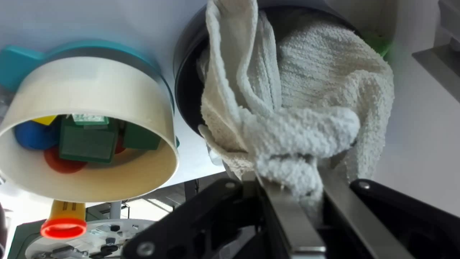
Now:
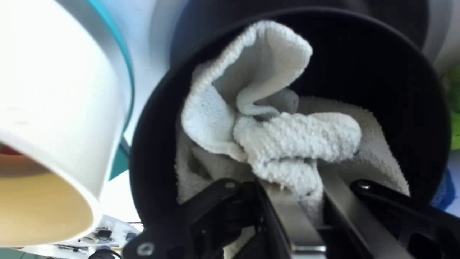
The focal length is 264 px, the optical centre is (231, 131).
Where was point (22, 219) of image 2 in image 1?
[132, 181]
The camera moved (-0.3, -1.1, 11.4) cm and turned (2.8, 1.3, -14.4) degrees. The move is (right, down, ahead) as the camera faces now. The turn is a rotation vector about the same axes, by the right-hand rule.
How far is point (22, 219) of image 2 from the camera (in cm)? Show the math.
Match in image 1: (132, 181)
Lens distortion: small
With the camera's turn undone = (132, 181) rotated by (-2.8, -1.3, 14.4) degrees = (113, 167)
Parallax in x = 113 - 22 = 91 px
Pixels from centre = 113 - 231 = -118 px
Depth = (focal length · move right - pixels from centre · move ahead) / parallax = (264 · (-0.3) - (-118) · 11.4) / 91 = (-79.2 - (-1345.2)) / 91 = 1266 / 91 = 13.9 cm
